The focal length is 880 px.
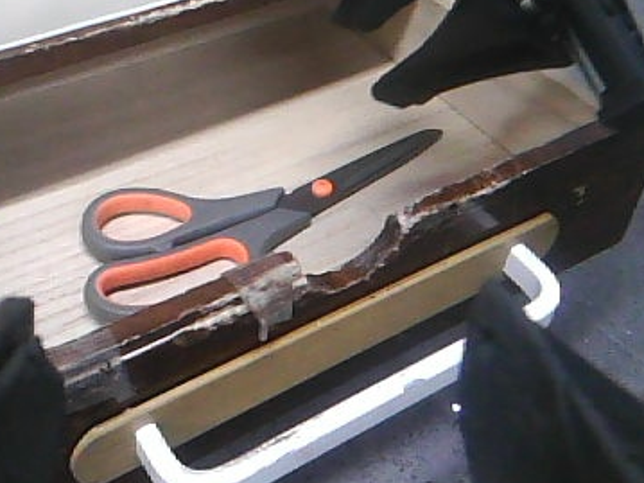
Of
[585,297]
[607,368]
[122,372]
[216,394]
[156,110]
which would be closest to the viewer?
[122,372]

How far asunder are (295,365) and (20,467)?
0.665 feet

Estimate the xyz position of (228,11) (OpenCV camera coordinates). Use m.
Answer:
(-0.040, -0.100, 0.375)

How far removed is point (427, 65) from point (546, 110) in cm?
9.9

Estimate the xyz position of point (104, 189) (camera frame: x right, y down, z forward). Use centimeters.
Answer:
(-10.1, -2.4, 40.4)

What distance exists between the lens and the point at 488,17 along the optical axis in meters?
0.311

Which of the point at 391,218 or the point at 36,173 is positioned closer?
the point at 391,218

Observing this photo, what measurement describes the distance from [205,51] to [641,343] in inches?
11.46

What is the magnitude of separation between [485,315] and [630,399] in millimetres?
25

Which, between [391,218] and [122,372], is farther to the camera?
[391,218]

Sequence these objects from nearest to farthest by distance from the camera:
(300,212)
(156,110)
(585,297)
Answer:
(300,212) < (156,110) < (585,297)

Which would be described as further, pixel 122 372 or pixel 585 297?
pixel 585 297

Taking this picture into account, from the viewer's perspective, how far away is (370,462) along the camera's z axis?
0.445 m

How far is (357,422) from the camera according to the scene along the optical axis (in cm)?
28.8

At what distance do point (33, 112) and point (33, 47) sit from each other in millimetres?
121

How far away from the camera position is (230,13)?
14.79 inches

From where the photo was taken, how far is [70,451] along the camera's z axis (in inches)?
10.40

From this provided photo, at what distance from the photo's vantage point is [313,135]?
1.438ft

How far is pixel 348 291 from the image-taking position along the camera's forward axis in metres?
0.300

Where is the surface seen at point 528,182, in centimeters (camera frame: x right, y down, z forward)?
(7.5, -2.2, 32.4)

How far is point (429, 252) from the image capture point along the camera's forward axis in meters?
0.315

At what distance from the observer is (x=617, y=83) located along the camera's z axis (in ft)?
0.932

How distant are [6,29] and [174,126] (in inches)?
5.12
